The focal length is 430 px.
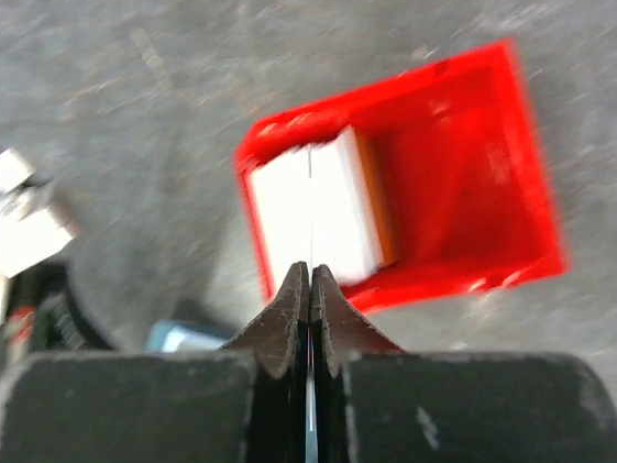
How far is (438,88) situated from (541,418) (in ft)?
0.737

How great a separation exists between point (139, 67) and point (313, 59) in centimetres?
15.5

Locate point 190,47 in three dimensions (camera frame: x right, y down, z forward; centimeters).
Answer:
(-9.6, -15.0, 34.9)

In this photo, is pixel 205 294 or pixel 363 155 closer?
pixel 363 155

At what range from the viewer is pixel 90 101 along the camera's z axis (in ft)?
1.247

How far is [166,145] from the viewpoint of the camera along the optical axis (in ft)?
1.174

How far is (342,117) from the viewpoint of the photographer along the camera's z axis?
242mm

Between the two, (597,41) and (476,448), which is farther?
(597,41)

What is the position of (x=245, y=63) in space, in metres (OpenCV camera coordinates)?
(-0.049, -0.132, 0.335)

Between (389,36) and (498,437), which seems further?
(389,36)

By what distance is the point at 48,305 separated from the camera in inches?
9.87

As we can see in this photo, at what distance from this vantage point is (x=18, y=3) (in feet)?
1.317

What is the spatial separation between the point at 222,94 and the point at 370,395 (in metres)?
0.340

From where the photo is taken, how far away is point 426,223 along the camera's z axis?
29.6 cm

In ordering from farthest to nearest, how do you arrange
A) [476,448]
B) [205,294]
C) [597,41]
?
[205,294], [597,41], [476,448]

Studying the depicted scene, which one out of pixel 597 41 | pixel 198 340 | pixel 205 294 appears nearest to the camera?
pixel 597 41

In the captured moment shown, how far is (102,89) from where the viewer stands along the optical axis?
1.233 ft

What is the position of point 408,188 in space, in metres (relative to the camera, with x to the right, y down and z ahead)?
(0.070, -0.030, 0.298)

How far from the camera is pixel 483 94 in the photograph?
25.4 cm

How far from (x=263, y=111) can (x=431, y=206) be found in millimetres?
146

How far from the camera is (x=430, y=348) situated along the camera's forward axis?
299 millimetres

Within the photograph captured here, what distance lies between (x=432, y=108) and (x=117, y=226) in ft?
0.905
